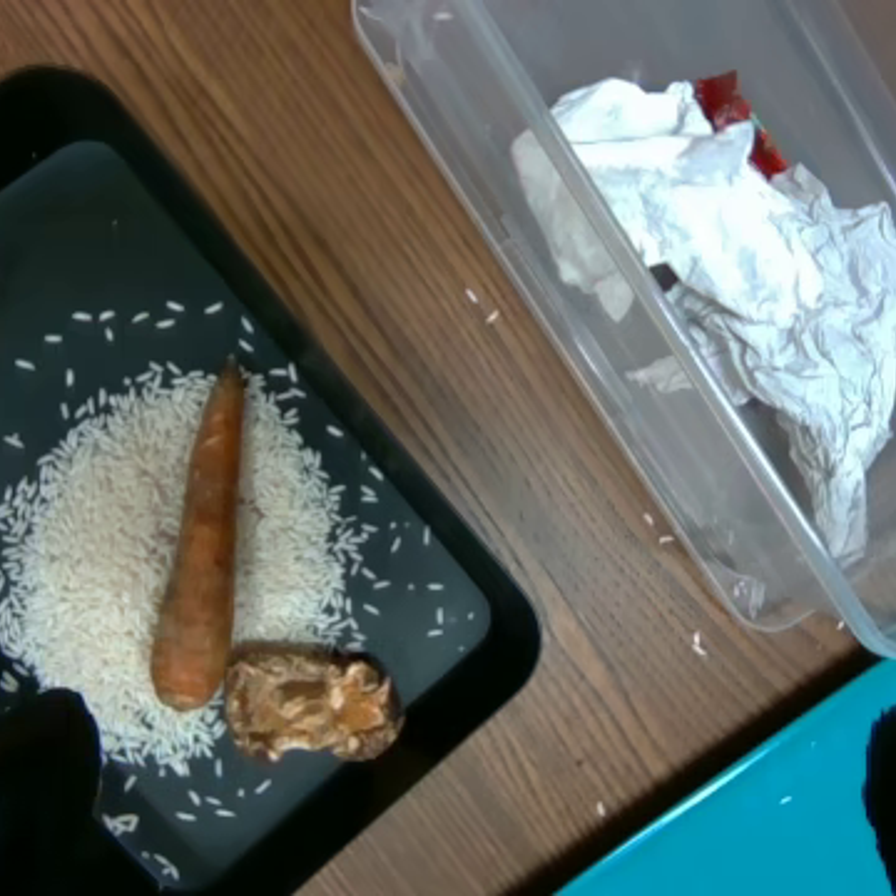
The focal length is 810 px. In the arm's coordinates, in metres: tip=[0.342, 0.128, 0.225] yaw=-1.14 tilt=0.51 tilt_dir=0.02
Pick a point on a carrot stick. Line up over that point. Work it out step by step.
Carrot stick: pixel (197, 601)
Going straight down, the gripper lands at: (353, 541)
Gap right in the picture ≈ -0.055 m
Gap up in the picture ≈ -0.019 m
Picture right, in the arm's axes = (cos(yaw), sin(yaw)) = (cos(-1.14), sin(-1.14)) = (0.418, -0.909)
Picture up, in the arm's axes = (-sin(yaw), cos(yaw)) = (0.909, 0.418)
Move = gap right * picture right + gap up * picture up = -0.055 * (0.418, -0.909) + (-0.019) * (0.909, 0.418) = (-0.040, 0.042) m
New position = tip + move = (0.342, 0.128) + (-0.040, 0.042) = (0.302, 0.170) m
Length of the move = sqrt((-0.040)^2 + 0.042^2) = 0.058 m
Lined up before moving (within 0.02 m)? 0.058 >= 0.02, so no
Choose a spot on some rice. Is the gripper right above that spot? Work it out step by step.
Rice: pixel (88, 521)
Going straight down, the gripper lands at: (353, 541)
Gap right in the picture ≈ -0.098 m
Gap up in the picture ≈ 0.008 m
Picture right, in the arm's axes = (cos(yaw), sin(yaw)) = (cos(-1.14), sin(-1.14)) = (0.418, -0.909)
Picture up, in the arm's axes = (-sin(yaw), cos(yaw)) = (0.909, 0.418)
Move = gap right * picture right + gap up * picture up = -0.098 * (0.418, -0.909) + 0.008 * (0.909, 0.418) = (-0.034, 0.092) m
New position = tip + move = (0.342, 0.128) + (-0.034, 0.092) = (0.308, 0.220) m
Length of the move = sqrt((-0.034)^2 + 0.092^2) = 0.098 m
Lined up (within 0.02 m)? 0.098 >= 0.02, so no
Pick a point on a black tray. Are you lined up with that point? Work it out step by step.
Black tray: pixel (26, 222)
Going straight down, the gripper lands at: (353, 541)
Gap right in the picture ≈ -0.121 m
Gap up in the picture ≈ 0.117 m
Picture right, in the arm's axes = (cos(yaw), sin(yaw)) = (cos(-1.14), sin(-1.14)) = (0.418, -0.909)
Picture up, in the arm's axes = (-sin(yaw), cos(yaw)) = (0.909, 0.418)
Move = gap right * picture right + gap up * picture up = -0.121 * (0.418, -0.909) + 0.117 * (0.909, 0.418) = (0.056, 0.159) m
New position = tip + move = (0.342, 0.128) + (0.056, 0.159) = (0.398, 0.287) m
Length of the move = sqrt(0.056^2 + 0.159^2) = 0.169 m
Lined up (within 0.02 m)? 0.169 >= 0.02, so no
